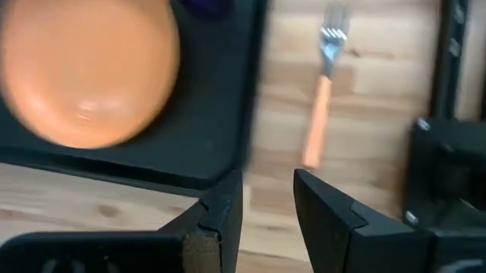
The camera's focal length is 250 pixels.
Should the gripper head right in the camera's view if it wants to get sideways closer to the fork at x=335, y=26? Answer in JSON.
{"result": "yes"}

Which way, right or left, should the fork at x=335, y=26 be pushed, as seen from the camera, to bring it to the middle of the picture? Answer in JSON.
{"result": "left"}

